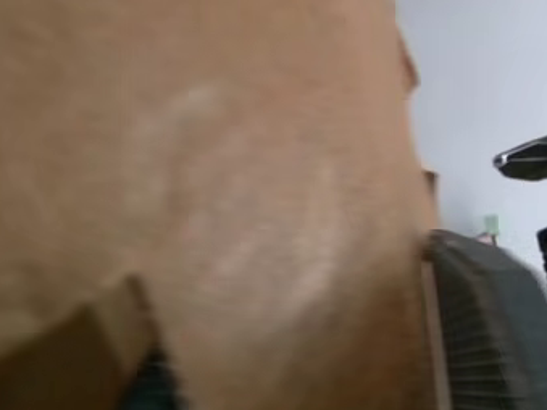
Give me the depth of the point at x=128, y=18. I need it in mm.

61 millimetres

Give me the depth of the point at x=183, y=192. I need it in mm.

63 millimetres

Give me the depth of the point at x=283, y=34. I need it in mm.

69 millimetres

Give me the depth of the point at x=334, y=191. I need it in mm.

73 millimetres

Give me the depth of the point at x=254, y=31. I need it in mm.

67 millimetres

Give me the depth of the point at x=265, y=304. I need it in mm.

67 millimetres

Work out how far the point at x=268, y=343 is from the camera's viewpoint. I need it in mm.

67 millimetres

